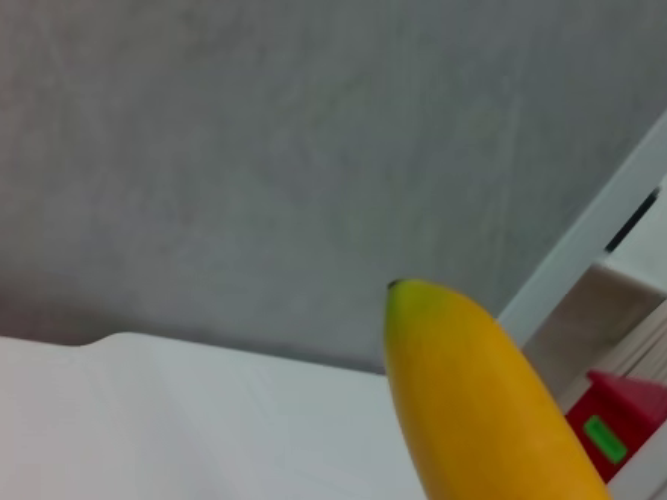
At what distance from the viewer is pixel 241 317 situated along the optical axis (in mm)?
622

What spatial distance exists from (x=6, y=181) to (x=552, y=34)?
33.9cm

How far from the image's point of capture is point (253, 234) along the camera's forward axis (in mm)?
581

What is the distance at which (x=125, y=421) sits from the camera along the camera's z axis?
492mm

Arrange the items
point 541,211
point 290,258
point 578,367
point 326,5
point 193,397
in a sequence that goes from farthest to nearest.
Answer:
1. point 578,367
2. point 541,211
3. point 290,258
4. point 193,397
5. point 326,5

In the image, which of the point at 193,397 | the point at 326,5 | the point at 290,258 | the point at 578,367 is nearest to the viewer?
the point at 326,5

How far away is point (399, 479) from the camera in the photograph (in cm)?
61.4

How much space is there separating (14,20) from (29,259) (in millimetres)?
142

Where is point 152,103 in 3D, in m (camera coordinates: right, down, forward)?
(-0.095, -0.077, 0.488)

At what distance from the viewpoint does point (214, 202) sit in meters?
0.55

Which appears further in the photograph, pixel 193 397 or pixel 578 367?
pixel 578 367

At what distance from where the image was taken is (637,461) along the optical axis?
3.860 ft

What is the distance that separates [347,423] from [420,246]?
13.5cm

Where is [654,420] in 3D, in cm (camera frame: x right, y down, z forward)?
(42.3, 22.5, 121.4)

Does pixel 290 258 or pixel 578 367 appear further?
pixel 578 367

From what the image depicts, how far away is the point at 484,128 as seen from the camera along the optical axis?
24.05 inches

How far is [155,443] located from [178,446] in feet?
0.05

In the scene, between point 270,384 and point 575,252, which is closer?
point 270,384

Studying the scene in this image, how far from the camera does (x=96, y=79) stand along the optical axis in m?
0.47

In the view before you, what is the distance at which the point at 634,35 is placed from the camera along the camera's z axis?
0.62 m

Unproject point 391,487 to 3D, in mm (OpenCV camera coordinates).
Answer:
(38, 154, 601)

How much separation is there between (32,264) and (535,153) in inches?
13.59

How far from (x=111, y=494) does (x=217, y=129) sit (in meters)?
0.20
